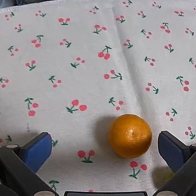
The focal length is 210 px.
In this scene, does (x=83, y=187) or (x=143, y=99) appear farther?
(x=143, y=99)

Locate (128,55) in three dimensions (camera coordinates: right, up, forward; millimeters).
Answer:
(32, 45, 218)

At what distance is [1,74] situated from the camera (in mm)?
201

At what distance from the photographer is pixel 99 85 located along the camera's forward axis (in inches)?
7.90

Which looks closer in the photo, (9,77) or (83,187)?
(83,187)

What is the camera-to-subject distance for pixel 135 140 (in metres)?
0.15

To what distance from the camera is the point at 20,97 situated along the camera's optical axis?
0.19 m

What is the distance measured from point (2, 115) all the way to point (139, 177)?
0.13 meters

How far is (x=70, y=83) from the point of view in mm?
201

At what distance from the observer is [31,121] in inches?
7.14

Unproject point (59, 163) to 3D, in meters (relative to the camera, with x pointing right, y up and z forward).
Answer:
(-0.032, -0.055, 0.166)

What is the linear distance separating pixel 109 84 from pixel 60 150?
3.06 inches

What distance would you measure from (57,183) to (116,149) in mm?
55

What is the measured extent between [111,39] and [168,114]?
0.339 feet

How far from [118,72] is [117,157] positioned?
0.277 feet

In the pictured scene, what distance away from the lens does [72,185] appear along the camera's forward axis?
6.20 inches

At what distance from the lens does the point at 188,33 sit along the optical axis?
0.783 ft

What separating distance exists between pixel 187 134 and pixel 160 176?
49 mm

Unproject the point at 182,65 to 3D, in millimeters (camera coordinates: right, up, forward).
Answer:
(94, 35, 217)

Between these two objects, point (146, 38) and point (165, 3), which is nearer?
point (146, 38)

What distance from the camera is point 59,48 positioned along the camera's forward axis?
0.22 meters

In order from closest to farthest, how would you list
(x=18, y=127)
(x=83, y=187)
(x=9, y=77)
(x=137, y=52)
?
(x=83, y=187)
(x=18, y=127)
(x=9, y=77)
(x=137, y=52)

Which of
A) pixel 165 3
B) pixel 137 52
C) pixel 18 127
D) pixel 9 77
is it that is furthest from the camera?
pixel 165 3
